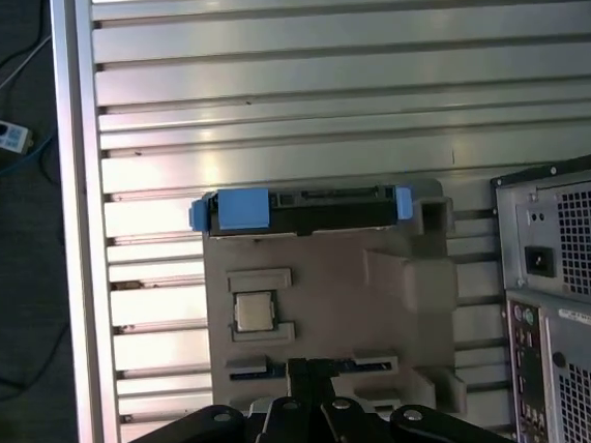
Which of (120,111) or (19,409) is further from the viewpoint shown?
(19,409)

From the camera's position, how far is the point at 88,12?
1.199 feet

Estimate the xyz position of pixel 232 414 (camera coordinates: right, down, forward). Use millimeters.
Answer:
(-16, 50, 106)

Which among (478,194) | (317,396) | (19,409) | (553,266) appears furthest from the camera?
(19,409)

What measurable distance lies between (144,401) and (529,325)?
1.107 ft

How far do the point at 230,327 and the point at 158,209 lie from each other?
12.3 centimetres

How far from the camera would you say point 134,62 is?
14.55 inches

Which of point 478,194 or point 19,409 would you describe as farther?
point 19,409

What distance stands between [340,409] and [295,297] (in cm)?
25.3

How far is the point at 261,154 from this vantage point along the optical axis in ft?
1.22

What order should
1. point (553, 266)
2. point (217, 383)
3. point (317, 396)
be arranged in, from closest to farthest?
point (317, 396), point (553, 266), point (217, 383)

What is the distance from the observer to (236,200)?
0.692 feet

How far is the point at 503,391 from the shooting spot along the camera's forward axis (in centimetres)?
37.9

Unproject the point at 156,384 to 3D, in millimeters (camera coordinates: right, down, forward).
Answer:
(-125, 147, 363)

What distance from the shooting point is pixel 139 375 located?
36.4cm

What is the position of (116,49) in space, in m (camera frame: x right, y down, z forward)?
(-0.164, -0.158, 0.367)

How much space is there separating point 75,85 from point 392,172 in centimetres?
30.2

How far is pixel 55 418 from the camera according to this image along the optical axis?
1167mm

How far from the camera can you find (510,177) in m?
0.35

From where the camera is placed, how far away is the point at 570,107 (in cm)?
39.0

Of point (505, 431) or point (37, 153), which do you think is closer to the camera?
point (505, 431)

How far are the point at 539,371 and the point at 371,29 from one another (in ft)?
1.07

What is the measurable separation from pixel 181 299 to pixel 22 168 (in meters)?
1.09
